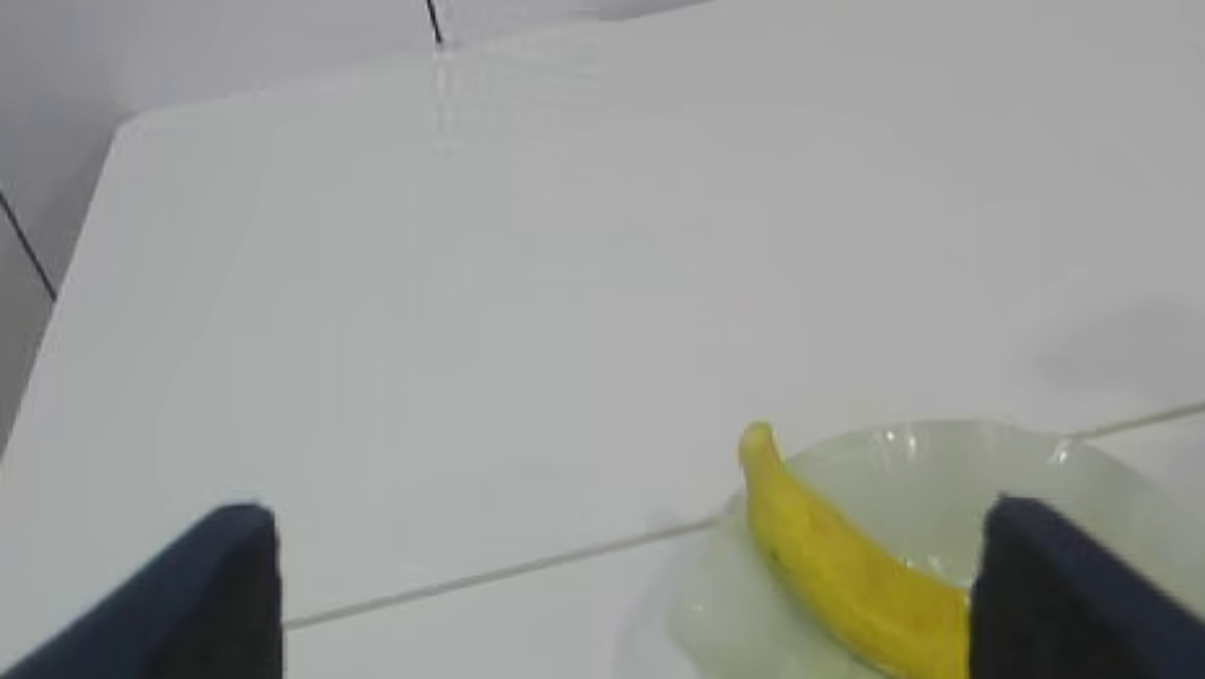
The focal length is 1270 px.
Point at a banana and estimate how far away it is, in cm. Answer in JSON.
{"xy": [900, 620], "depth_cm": 51.5}
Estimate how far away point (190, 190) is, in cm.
99.0
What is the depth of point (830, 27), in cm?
102.1
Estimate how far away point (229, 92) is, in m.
1.112
